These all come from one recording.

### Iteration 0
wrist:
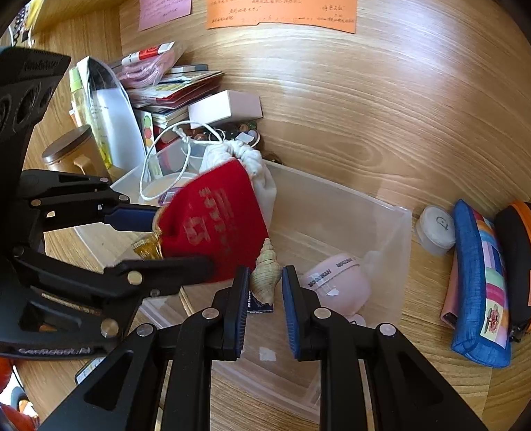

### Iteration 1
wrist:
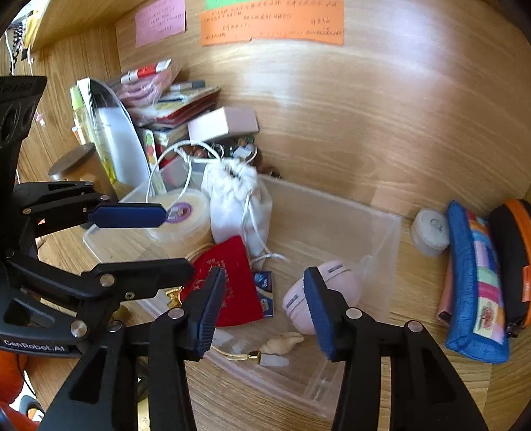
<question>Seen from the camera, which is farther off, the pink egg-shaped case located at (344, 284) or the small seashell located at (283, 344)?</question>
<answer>The small seashell is deeper.</answer>
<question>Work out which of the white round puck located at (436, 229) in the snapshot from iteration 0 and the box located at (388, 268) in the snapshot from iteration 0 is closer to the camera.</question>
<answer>Closer: the box</answer>
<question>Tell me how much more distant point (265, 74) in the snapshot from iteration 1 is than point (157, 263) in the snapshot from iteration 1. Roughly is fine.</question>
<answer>Point (265, 74) in the snapshot from iteration 1 is 0.15 metres farther back.</answer>
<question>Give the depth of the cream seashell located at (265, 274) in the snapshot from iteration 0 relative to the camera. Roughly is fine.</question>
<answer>About 0.12 metres from the camera.</answer>
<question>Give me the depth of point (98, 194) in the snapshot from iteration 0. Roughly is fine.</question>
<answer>0.10 metres.</answer>
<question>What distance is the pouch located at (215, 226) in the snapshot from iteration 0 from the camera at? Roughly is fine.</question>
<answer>The camera is 0.12 metres from the pouch located at (215, 226) in the snapshot from iteration 0.</answer>
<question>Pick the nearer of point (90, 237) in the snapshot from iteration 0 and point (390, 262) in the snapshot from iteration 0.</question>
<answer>Point (390, 262) in the snapshot from iteration 0 is closer to the camera.</answer>
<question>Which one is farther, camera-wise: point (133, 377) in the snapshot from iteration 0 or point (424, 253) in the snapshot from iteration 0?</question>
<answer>It's point (424, 253) in the snapshot from iteration 0.</answer>
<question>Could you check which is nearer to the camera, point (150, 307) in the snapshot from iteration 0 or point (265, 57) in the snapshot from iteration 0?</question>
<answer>Point (150, 307) in the snapshot from iteration 0, I think.</answer>
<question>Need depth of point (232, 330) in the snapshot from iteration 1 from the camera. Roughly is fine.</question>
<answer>About 0.17 metres.</answer>
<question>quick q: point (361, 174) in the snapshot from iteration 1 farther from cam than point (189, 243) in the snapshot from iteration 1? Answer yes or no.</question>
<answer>yes</answer>
